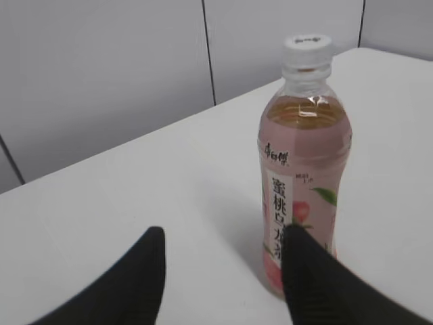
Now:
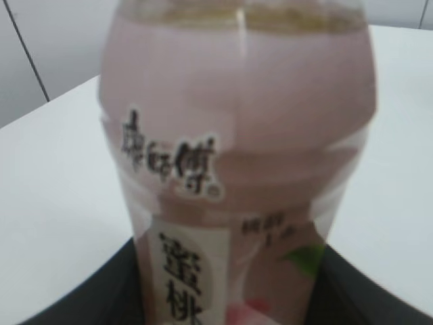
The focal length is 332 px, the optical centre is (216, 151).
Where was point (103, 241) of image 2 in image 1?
[234, 196]
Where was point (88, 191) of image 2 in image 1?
[229, 167]
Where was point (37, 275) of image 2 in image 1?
[197, 203]
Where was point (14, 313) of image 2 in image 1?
[184, 217]
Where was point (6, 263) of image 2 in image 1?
[181, 193]
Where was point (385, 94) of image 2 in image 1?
out of view
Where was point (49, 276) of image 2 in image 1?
[203, 205]
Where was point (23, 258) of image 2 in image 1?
[190, 193]
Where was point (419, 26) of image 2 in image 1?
out of view
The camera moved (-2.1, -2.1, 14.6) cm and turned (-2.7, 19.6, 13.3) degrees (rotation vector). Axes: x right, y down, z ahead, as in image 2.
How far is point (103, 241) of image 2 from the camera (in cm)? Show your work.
Match in image 1: (234, 196)
Lens distortion: small
With the camera's turn undone = (234, 196) rotated by (2.7, -19.6, -13.3) degrees = (128, 189)
Shift in y = 189 − 241 = -52 px
Pixels from centre = 189 − 151 = 38 px
Depth = (focal length × move down − pixels from centre × move ahead) ÷ shift = (332 × (-2.1) − 38 × 14.6) ÷ (-52) = (-697.2 − 554.8) ÷ (-52) = -1252 ÷ (-52) = 24.1 cm
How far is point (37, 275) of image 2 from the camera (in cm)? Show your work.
Match in image 1: (197, 203)
Lens distortion: small
With the camera's turn undone = (197, 203) rotated by (2.7, -19.6, -13.3) degrees = (90, 207)
Shift in y = 207 − 275 = -68 px
Pixels from centre = 207 − 151 = 56 px
Depth = (focal length × move down − pixels from centre × move ahead) ÷ shift = (332 × (-2.1) − 56 × 14.6) ÷ (-68) = (-697.2 − 817.6) ÷ (-68) = -1514.8 ÷ (-68) = 22.3 cm
